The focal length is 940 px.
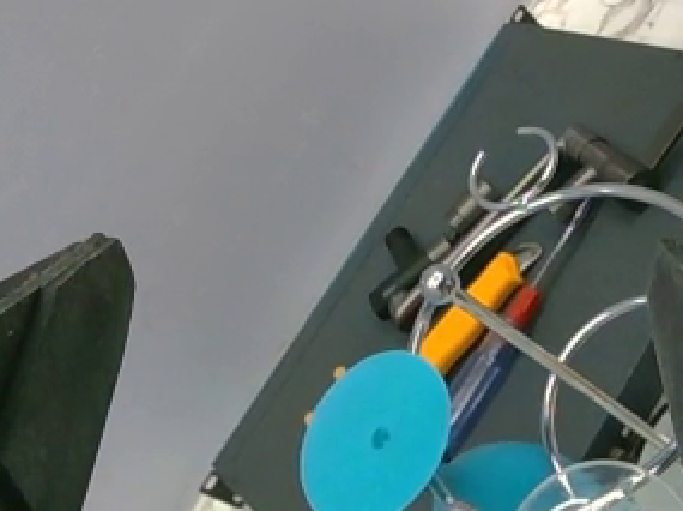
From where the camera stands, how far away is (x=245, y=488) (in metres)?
0.730

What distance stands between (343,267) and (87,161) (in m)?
0.216

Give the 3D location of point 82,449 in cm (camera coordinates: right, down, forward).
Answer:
(-3.6, 2.7, 13.9)

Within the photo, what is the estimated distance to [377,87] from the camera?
31.68 inches

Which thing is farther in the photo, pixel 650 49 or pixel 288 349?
pixel 288 349

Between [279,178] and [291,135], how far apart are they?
3.7cm

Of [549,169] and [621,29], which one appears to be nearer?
[549,169]

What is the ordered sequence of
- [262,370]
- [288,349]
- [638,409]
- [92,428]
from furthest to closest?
1. [262,370]
2. [288,349]
3. [638,409]
4. [92,428]

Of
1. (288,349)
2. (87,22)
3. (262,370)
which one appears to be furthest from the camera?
(262,370)

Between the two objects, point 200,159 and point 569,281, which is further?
point 200,159

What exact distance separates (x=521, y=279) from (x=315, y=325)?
0.637ft

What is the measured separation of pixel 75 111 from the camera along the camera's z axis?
678 mm

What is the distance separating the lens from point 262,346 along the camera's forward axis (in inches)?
32.38

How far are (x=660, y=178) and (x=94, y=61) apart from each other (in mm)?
401

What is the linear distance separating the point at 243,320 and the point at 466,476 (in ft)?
1.315

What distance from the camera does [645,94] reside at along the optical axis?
2.126 ft

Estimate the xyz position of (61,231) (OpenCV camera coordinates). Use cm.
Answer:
(-20.1, -1.9, 70.0)

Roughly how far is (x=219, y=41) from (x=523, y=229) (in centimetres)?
27.1

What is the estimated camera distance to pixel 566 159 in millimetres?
649

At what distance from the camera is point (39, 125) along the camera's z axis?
2.194 ft

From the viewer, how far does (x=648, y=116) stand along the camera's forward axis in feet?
2.094

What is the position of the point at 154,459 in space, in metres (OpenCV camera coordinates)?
(-0.149, 0.163, 0.801)

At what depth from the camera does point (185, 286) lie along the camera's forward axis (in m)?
0.767
